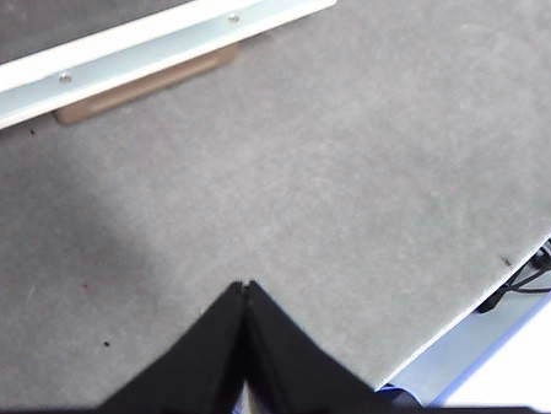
The spot at pixel <124, 53> or the spot at pixel <495, 95>, which one's closer?
the spot at pixel <124, 53>
Please tell me the depth of the spot at pixel <433, 273> as seen from the camera.
roughly 38.2 centimetres
Answer this for the image: the spot at pixel <92, 383> closer to the camera than the spot at pixel <545, 343>? (yes/no)
yes
Camera-to-spot at pixel <127, 304> range?
roughly 32.6 centimetres
So how far away from us is the spot at pixel <163, 192> in this picture?
roughly 36.0 centimetres
Distance, the spot at pixel <127, 304> to the spot at pixel <124, 53>?
roughly 15.5 centimetres
